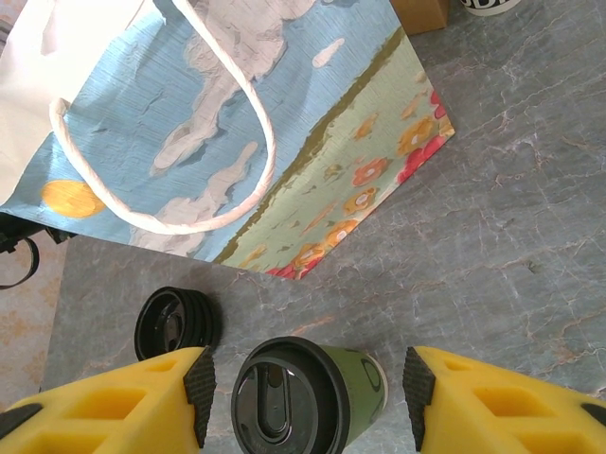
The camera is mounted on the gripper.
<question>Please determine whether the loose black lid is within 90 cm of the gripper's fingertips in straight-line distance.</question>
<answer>Yes</answer>
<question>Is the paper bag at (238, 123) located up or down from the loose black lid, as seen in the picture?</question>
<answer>Up</answer>
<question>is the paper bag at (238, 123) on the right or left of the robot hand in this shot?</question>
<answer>Left</answer>
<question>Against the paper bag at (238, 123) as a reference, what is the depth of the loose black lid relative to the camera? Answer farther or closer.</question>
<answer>Farther</answer>
